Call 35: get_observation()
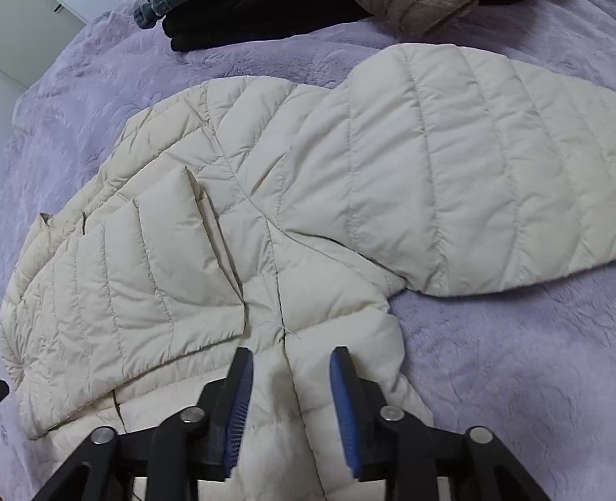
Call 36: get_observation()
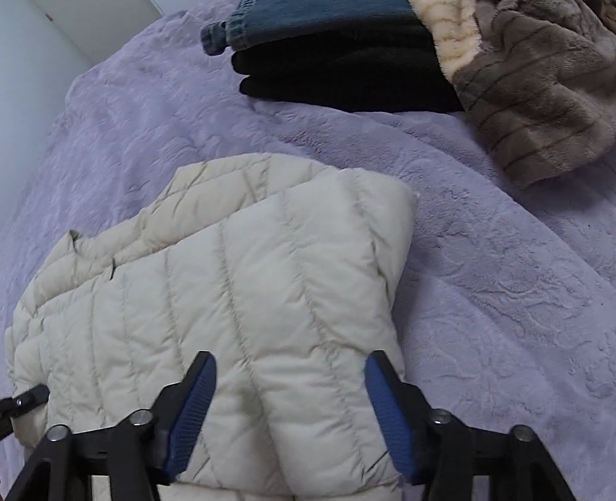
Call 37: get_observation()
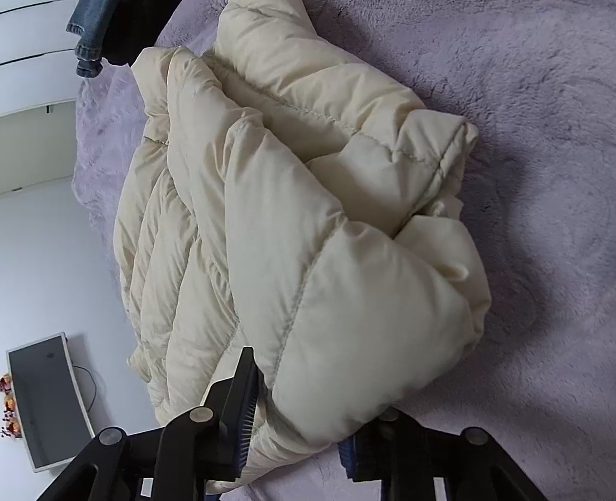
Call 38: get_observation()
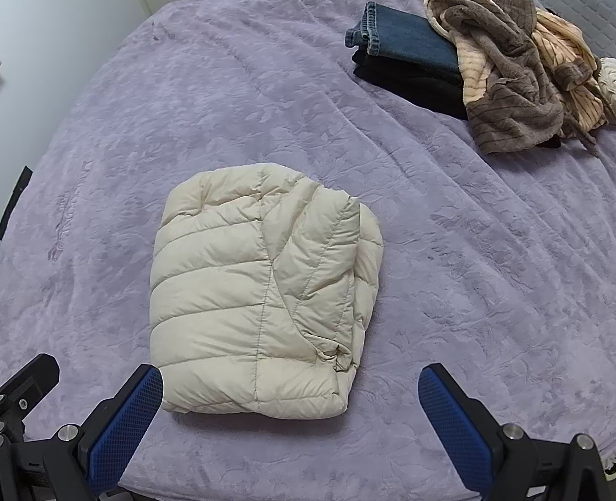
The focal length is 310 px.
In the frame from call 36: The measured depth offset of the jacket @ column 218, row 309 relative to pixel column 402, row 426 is 9.4 cm.
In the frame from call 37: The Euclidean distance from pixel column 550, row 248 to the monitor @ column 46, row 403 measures 189.3 cm.
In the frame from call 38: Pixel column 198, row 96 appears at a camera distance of 57.4 cm.
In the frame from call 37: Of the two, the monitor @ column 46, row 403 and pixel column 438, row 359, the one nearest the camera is pixel column 438, row 359.
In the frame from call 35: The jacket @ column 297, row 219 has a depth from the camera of 16.2 cm.
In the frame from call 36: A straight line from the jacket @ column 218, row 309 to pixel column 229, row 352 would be 2.6 cm long.
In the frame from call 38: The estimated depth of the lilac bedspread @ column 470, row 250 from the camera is 35.0 cm.
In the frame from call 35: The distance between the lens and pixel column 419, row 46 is 16.1 cm.
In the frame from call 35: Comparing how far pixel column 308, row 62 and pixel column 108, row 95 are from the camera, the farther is pixel column 108, row 95.
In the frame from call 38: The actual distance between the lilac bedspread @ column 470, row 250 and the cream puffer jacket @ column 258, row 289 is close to 26.5 cm.
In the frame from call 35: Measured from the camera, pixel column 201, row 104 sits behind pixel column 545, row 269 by 10.5 cm.
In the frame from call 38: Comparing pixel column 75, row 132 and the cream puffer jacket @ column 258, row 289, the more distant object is pixel column 75, row 132.
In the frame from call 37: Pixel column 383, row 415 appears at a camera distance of 7.5 cm.
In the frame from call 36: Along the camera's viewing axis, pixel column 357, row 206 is 16.1 cm out.
